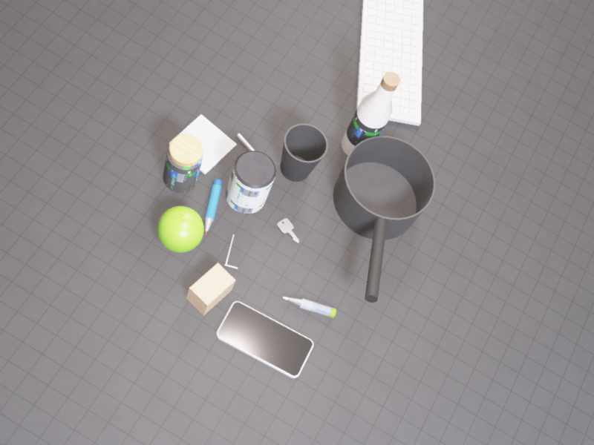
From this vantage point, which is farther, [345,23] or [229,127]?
[345,23]

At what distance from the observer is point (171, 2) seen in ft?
6.121

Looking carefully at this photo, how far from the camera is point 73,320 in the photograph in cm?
155.2

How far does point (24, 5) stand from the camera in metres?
1.791

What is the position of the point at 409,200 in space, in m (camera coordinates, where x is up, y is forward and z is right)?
(0.042, 1.781, 0.213)

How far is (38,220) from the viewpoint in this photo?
5.293 feet

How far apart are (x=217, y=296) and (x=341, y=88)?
53.4cm

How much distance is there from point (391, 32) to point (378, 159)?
30.6 centimetres

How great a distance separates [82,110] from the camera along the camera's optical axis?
5.647 feet

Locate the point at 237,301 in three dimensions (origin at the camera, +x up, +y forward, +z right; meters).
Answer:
(-0.136, 1.619, -0.102)

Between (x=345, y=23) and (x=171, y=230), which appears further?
(x=345, y=23)

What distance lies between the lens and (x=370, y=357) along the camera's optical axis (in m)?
1.634

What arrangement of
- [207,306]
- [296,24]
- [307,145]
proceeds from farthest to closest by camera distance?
[296,24], [307,145], [207,306]

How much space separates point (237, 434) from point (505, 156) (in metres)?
0.782

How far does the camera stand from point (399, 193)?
178.3 centimetres

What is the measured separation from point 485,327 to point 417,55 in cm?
57.9

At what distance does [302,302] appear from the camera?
1633mm
